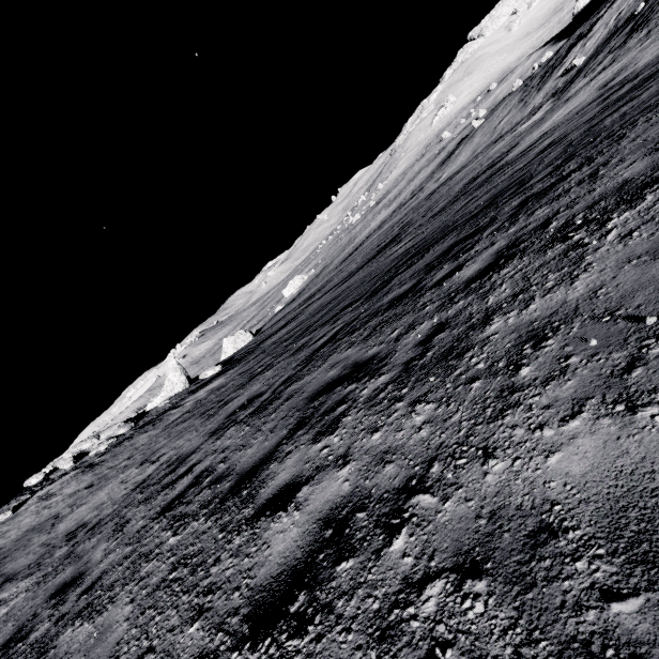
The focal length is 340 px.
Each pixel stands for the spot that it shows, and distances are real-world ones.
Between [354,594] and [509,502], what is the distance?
2.99 feet

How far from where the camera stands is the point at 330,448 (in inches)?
127

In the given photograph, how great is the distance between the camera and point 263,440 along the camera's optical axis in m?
4.80

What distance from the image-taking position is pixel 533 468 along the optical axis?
1637mm

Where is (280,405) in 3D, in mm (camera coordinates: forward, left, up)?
(5704, 818, -1286)

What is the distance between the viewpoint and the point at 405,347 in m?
4.08

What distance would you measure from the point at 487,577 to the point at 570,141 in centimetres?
1099

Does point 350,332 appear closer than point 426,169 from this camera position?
Yes

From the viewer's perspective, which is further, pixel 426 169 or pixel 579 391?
pixel 426 169

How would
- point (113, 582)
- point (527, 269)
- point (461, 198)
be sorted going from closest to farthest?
point (527, 269), point (113, 582), point (461, 198)

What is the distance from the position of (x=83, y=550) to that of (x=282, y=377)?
5.19m

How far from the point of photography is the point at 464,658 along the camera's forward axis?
3.98 feet

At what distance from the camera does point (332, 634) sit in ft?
5.37

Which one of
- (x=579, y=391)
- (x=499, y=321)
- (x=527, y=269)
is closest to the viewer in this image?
(x=579, y=391)

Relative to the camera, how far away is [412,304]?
5.50 meters

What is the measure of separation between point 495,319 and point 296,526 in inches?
96.0

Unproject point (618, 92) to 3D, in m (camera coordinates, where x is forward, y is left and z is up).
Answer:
(12.20, -10.15, 8.30)

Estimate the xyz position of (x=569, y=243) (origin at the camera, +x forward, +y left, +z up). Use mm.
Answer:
(3447, -2396, 856)

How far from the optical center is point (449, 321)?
3837 mm

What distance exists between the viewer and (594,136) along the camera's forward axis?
7.25 meters

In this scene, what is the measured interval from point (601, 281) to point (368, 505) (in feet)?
7.57

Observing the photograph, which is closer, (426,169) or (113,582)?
(113,582)

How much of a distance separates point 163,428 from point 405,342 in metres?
13.7
